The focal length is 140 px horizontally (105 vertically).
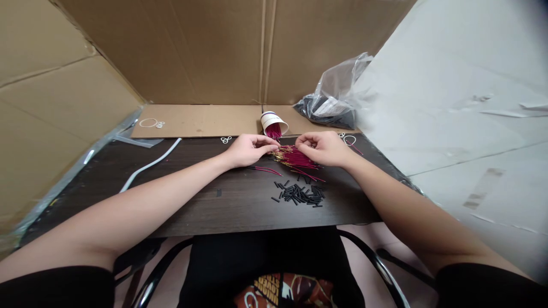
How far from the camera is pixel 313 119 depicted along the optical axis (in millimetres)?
437

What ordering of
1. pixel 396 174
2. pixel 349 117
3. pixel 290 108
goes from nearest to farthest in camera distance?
pixel 396 174 < pixel 349 117 < pixel 290 108

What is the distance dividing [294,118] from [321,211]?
0.38 metres

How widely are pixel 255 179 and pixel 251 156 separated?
0.261 feet

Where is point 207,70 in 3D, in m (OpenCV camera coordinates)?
(-0.170, -0.309, 0.377)

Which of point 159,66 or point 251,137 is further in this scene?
point 159,66

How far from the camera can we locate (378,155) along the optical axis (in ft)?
1.37

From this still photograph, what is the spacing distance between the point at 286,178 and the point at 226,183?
141mm

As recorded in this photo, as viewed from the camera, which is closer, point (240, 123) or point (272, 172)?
point (272, 172)

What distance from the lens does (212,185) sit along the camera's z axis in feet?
1.00

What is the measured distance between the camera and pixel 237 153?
28.6 cm

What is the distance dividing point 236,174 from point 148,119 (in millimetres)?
356

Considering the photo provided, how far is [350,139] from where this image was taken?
1.456 feet

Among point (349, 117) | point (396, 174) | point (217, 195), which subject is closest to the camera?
point (217, 195)

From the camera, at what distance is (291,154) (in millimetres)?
372

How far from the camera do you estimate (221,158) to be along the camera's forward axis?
27.8 centimetres

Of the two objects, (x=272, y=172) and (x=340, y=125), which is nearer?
(x=272, y=172)

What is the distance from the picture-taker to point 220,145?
0.39m

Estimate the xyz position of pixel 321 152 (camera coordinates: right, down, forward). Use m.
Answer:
(0.105, -0.006, 0.272)

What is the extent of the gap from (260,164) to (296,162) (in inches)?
3.72

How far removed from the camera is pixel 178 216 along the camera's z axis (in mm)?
261

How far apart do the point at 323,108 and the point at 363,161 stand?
234 millimetres

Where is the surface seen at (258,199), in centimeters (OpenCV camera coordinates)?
(-2.2, 12.5, 29.3)
